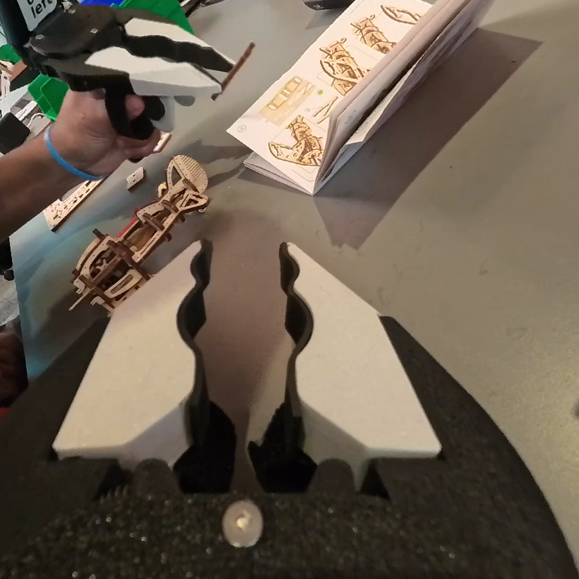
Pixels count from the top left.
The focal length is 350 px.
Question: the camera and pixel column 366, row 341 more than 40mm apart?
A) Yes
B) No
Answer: A

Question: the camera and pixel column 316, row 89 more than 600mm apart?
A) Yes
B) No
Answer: B

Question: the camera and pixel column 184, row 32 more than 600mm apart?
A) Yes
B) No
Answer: B

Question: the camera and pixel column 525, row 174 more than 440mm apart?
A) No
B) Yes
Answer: A

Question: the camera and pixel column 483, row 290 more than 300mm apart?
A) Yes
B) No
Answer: B

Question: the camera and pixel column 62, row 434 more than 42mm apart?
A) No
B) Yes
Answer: B

